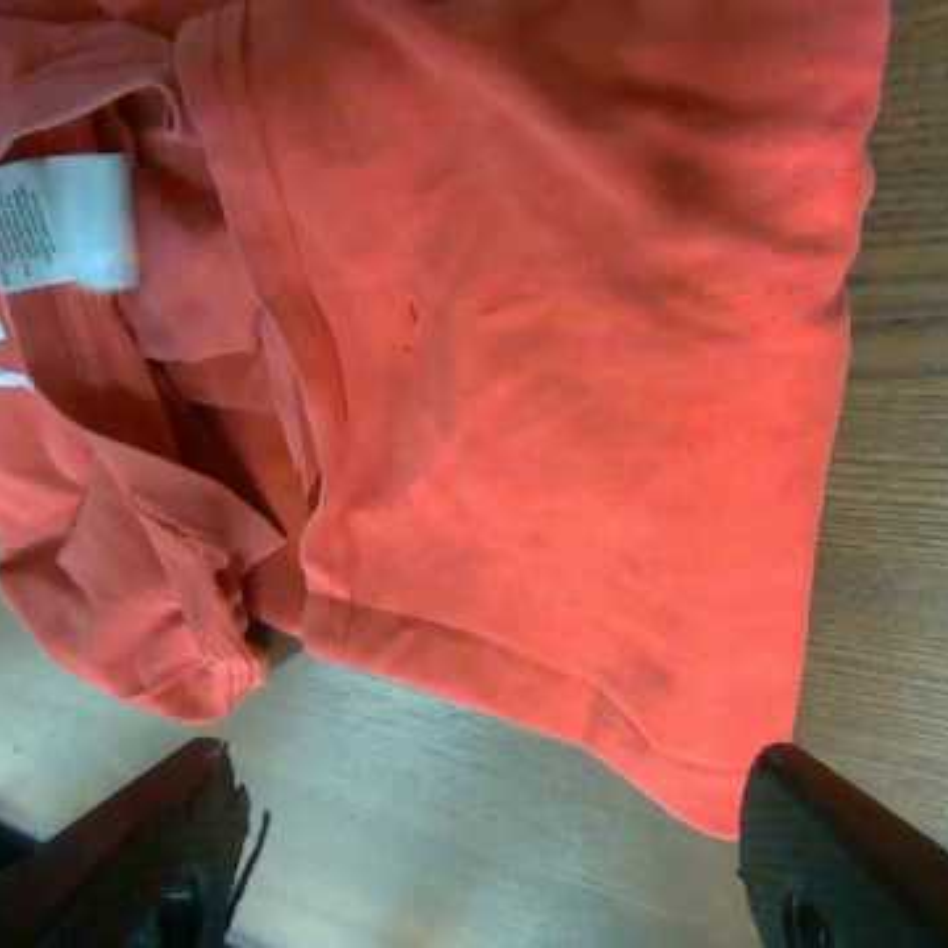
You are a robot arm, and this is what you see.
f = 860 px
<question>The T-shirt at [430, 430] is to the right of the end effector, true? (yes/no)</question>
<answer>No</answer>
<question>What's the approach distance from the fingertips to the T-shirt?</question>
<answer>12.9 centimetres</answer>
